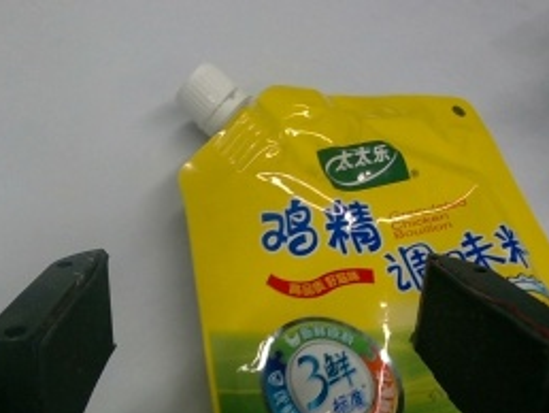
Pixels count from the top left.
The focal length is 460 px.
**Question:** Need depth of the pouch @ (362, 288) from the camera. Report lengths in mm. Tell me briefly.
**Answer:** The distance between the lens and the pouch @ (362, 288) is 157 mm.

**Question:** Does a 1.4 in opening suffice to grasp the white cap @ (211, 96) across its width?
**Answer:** Yes.

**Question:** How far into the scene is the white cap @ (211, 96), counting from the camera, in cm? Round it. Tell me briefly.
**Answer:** Measured from the camera, the white cap @ (211, 96) is 17 cm away.

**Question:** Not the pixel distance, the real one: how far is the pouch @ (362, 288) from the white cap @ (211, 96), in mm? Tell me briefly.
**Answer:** The distance of the pouch @ (362, 288) from the white cap @ (211, 96) is about 87 mm.

